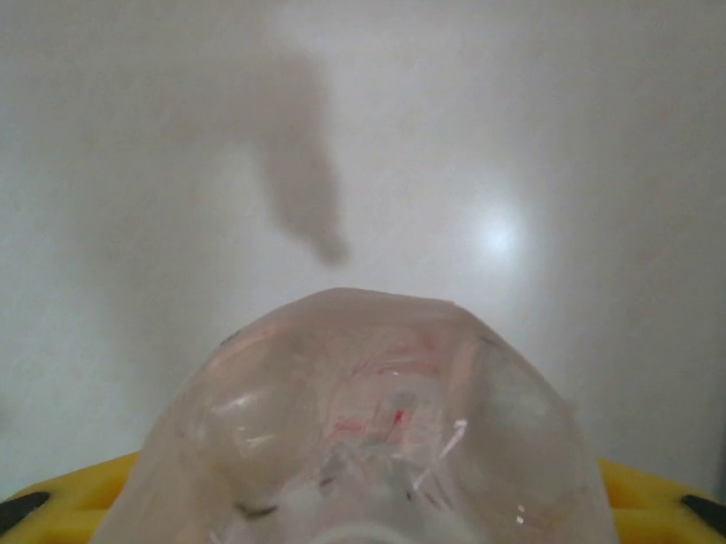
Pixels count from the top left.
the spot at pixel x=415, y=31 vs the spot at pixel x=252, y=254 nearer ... The spot at pixel x=415, y=31
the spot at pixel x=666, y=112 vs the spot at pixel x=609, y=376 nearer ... The spot at pixel x=666, y=112
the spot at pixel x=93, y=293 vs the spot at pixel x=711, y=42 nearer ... The spot at pixel x=711, y=42
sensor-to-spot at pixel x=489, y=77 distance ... 0.464 m
